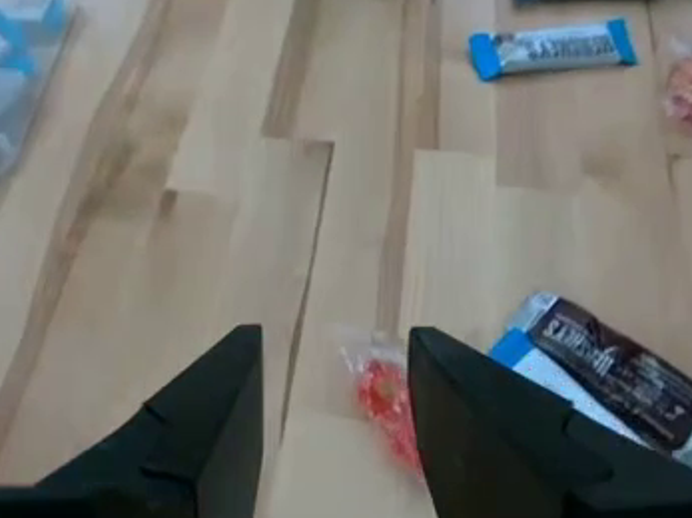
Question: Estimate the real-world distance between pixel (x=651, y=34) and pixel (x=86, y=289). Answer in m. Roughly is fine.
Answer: 0.36 m

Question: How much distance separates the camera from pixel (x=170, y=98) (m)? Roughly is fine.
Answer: 0.38 m

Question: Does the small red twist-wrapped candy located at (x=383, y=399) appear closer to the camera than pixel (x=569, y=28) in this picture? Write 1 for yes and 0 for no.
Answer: 1

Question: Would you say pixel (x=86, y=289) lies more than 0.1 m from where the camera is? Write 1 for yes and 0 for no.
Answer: 1

